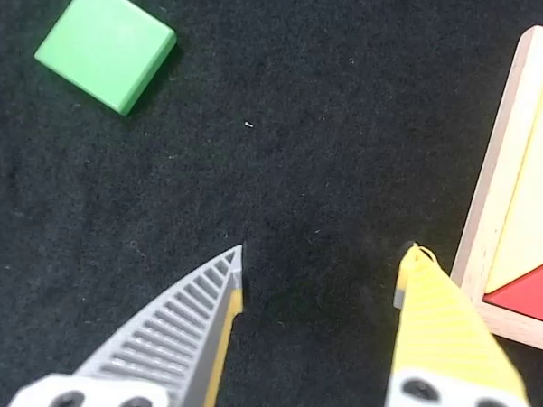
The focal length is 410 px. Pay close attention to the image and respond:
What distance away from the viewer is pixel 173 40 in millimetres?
151

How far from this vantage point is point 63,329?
5.84 inches

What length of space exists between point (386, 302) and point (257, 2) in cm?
12.7

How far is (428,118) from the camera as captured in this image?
16.4cm

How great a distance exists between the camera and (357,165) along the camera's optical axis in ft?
0.527

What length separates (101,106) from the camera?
15.3 centimetres

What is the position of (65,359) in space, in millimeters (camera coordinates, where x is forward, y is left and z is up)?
(148, 74, -56)

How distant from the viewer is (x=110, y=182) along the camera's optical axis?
0.152 meters

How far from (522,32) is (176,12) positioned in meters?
0.141

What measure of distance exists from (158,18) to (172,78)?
2.4 centimetres

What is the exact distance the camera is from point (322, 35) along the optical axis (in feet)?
0.531

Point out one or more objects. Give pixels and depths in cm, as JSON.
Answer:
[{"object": "green square", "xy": [105, 45], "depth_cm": 14.6}]

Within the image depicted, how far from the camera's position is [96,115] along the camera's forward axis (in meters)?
0.152

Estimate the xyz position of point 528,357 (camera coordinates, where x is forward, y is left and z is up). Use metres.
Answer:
(0.165, -0.102, -0.061)

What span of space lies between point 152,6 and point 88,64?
34 mm
